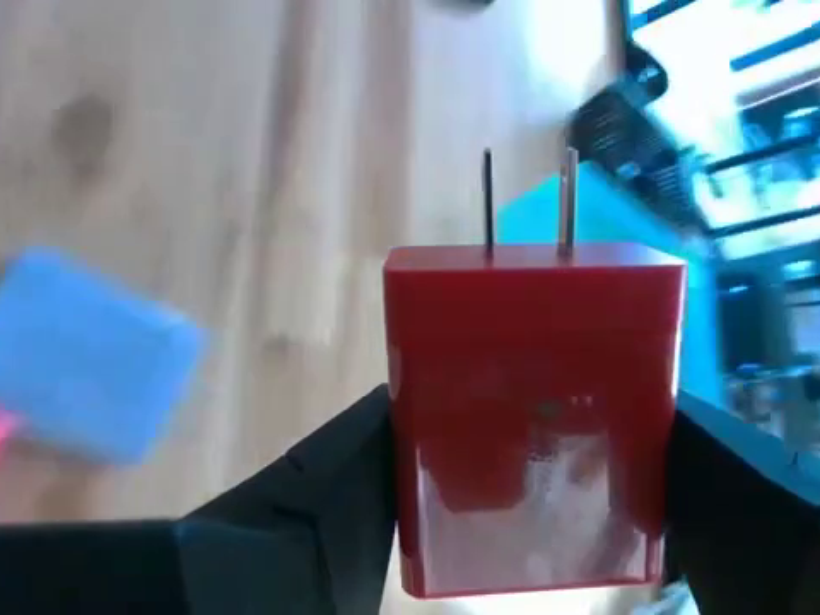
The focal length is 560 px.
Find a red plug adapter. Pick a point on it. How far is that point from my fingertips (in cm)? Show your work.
Where the fingertips would meet: at (535, 402), depth ≈ 10.9 cm
Red plug adapter: at (537, 410), depth ≈ 8.5 cm
Forward = object depth - fingertip depth = 8.5 - 10.9 = -2.4 cm
Right of the fingertips ≈ -0.2 cm
Down from the fingertips ≈ -0.3 cm
Distance = √(forward² + right² + down²) = √((-2.4)² + (-0.2)² + (-0.3)²) = 2.4 cm
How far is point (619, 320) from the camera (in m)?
0.083
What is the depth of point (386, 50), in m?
0.323
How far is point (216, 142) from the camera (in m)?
0.230
